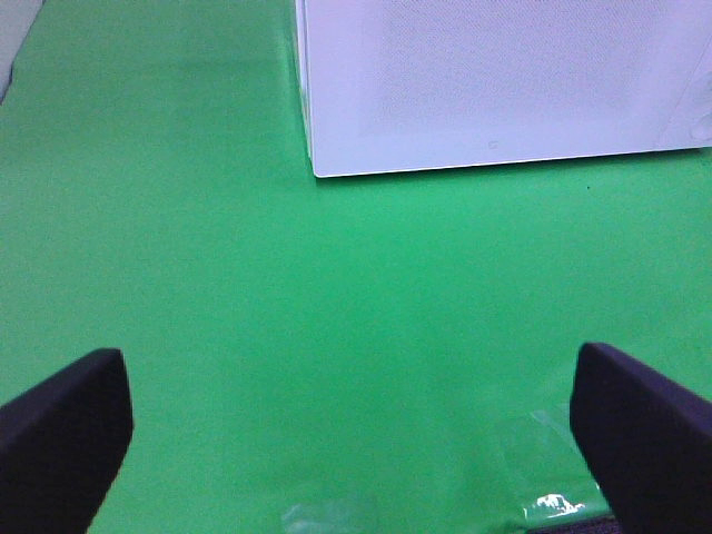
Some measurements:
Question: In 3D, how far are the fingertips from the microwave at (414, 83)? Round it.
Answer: 39 cm

